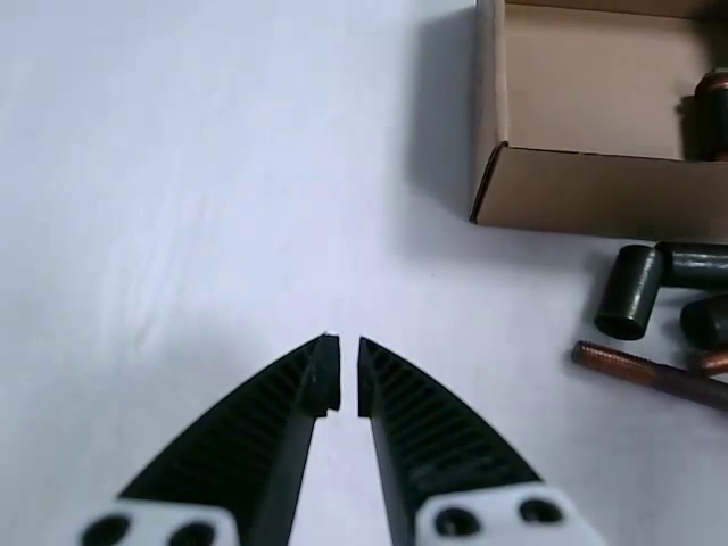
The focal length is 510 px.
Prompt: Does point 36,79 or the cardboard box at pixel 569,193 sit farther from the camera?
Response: point 36,79

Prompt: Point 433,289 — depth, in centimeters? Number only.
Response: 21.0

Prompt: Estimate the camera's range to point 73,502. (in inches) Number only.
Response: 6.7

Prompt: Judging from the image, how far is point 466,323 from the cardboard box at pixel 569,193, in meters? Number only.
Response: 0.064

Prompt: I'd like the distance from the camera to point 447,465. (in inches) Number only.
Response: 3.4

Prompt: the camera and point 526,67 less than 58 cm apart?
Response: yes

